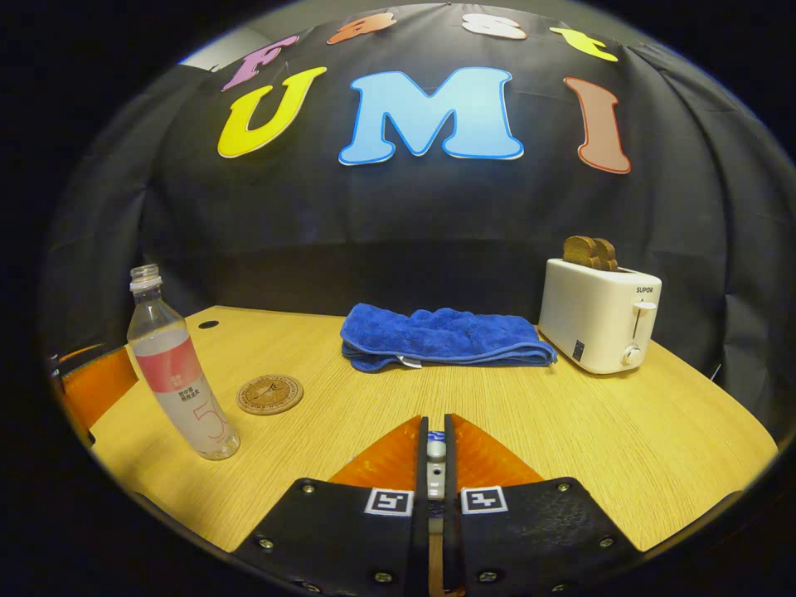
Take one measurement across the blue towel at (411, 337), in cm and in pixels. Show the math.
Real size ≈ 31.3 cm
Edge pixels: (342, 337), (537, 337)
Apparent size = 537 − 342 = 195 px
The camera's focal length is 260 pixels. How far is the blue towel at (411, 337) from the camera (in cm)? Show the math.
Distance from the camera = focal length × real size ÷ apparent size = 260 × 31.3 ÷ 195 = 41.7 cm
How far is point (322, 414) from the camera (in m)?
0.249
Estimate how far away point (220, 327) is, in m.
0.478
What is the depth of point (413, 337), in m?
0.402
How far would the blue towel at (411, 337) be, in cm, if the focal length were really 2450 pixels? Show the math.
Distance from the camera = focal length × real size ÷ apparent size = 2450 × 31.3 ÷ 195 = 393.3 cm
